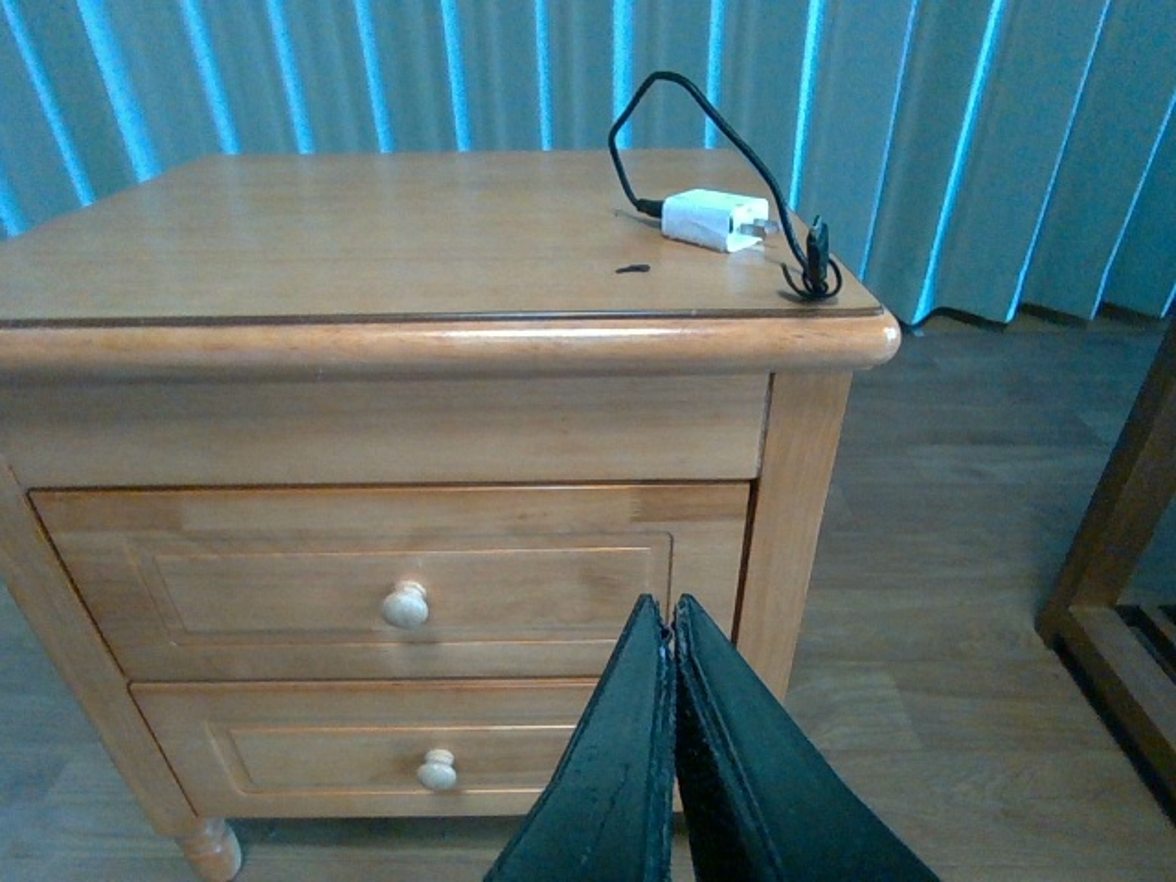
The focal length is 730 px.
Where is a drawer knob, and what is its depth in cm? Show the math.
Position in the image: (407, 607)
Opposite edges: (406, 581), (406, 629)
Size in pixels = 629 − 581 = 48 px
Physical size ≈ 2.6 cm
Distance = focal length × physical size / size in pixels = 730 × 2.6 / 48 = 39.5 cm
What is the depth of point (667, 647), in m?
0.09
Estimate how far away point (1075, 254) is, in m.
1.48
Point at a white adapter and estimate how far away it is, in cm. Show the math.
Position in the image: (712, 219)
Opposite edges: (661, 213), (768, 229)
Size in pixels = √((768 − 661)² + (229 − 213)²) = 108 px
Physical size ≈ 6.1 cm
Distance = focal length × physical size / size in pixels = 730 × 6.1 / 108 = 41.2 cm
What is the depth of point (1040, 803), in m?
0.65
